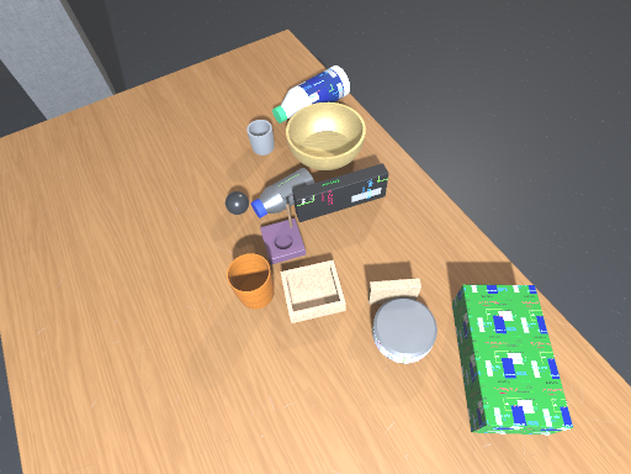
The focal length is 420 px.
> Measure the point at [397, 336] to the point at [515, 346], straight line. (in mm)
approx. 143mm
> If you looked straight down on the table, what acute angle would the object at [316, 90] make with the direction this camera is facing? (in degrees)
approx. 57°
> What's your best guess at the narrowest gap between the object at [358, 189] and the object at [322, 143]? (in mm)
approx. 46mm
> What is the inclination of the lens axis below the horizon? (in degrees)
approx. 58°
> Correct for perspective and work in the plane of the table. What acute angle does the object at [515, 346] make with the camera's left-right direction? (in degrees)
approx. 88°
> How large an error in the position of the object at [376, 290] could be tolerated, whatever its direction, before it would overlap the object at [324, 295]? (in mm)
approx. 36mm
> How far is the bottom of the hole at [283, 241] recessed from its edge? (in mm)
approx. 11mm
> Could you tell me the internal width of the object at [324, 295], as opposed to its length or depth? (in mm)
approx. 60mm
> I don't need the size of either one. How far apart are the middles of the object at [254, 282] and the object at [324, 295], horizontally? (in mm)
approx. 86mm
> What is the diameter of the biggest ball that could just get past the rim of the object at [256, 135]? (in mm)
approx. 38mm
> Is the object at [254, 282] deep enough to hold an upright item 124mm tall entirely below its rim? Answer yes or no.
no
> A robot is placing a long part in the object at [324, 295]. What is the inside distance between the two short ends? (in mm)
approx. 69mm
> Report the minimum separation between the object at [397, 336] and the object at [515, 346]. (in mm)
approx. 33mm
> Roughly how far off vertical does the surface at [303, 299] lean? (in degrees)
approx. 90°
